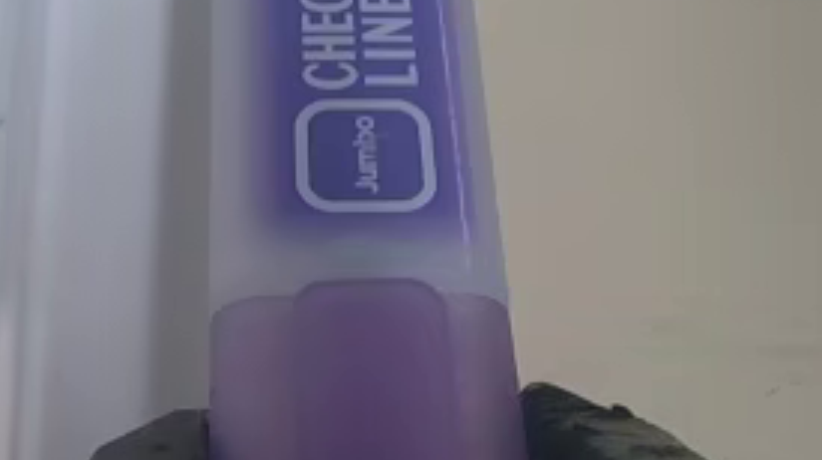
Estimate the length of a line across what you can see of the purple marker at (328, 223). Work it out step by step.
Actual size ≈ 2.3 cm
Edge pixels: (213, 226), (494, 220)
Size in pixels = √((494 − 213)² + (226 − 220)²) = 281 px
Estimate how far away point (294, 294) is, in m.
0.092
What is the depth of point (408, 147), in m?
0.097
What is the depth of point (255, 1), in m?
0.104
